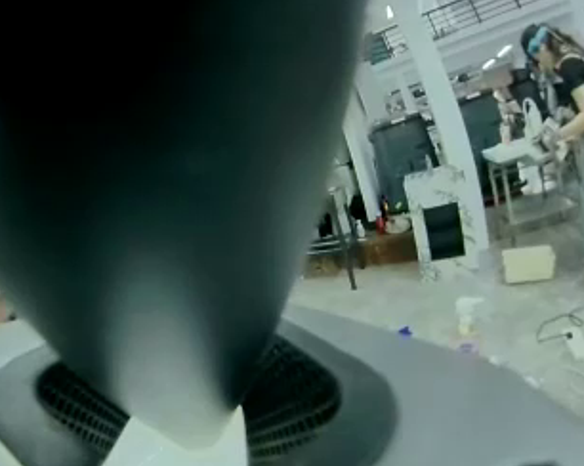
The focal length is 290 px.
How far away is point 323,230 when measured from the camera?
10.758 feet

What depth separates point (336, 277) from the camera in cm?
291.6

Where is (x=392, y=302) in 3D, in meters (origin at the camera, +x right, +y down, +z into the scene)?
(0.745, 0.520, 2.260)

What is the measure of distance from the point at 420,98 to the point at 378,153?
17.628ft

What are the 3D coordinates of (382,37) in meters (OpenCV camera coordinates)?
(2.726, -4.898, 6.734)

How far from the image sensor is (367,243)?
289.7cm

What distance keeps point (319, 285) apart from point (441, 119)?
70.47 inches

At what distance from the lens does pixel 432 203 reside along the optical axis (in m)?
2.197

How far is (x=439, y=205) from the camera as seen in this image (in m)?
2.182

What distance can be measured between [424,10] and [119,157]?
30.191ft

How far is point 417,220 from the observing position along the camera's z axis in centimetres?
227.8

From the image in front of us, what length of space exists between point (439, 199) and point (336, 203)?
791 mm

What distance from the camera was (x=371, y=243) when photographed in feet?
9.465

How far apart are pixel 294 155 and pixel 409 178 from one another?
260.8cm

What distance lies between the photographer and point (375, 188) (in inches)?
122.11

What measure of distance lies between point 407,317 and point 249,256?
7.204 feet

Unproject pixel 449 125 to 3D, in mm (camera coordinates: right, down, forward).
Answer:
(1361, -816, 2326)

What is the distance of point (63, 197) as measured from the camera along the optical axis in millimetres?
40
